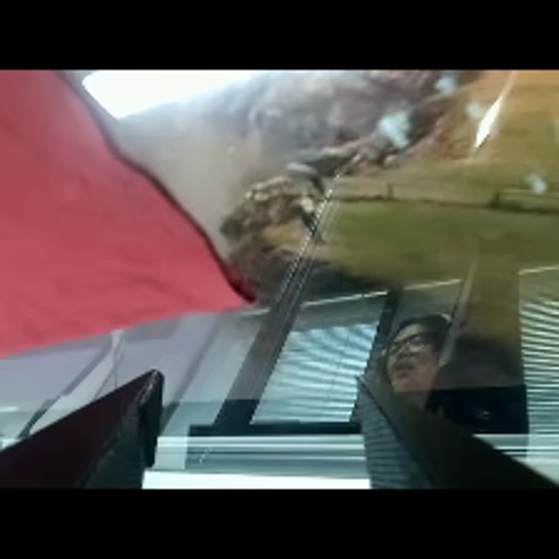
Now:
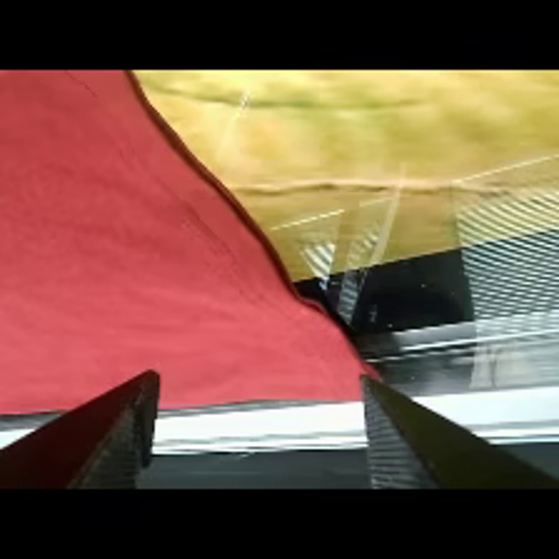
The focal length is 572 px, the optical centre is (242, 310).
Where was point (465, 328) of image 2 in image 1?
[527, 438]
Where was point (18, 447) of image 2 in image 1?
on the gripper
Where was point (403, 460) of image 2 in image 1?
on the gripper
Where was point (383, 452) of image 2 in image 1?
on the gripper
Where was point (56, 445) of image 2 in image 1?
on the gripper
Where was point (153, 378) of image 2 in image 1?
on the gripper
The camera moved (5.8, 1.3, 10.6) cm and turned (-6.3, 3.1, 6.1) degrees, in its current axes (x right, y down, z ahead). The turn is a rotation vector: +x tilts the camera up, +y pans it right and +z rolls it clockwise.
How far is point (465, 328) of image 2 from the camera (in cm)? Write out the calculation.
Match in image 1: (527, 438)
Lens distortion: small
With the camera's turn undone = (527, 438) rotated by (6.3, -3.1, -6.1) degrees = (494, 343)
Shift in x = 494 - 465 = 29 px
Pixels from centre = 494 - 242 = 252 px
Depth = (focal length · move right - pixels from centre · move ahead) / shift = (572 · 5.8 - 252 · 10.6) / 29 = (3317.6 - 2671.2) / 29 = 646.4 / 29 = 22.3 cm
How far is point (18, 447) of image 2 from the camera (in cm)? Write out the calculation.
Match in image 1: it moves with the camera, so can't triangulate
Depth by eye ≈ 11.1 cm
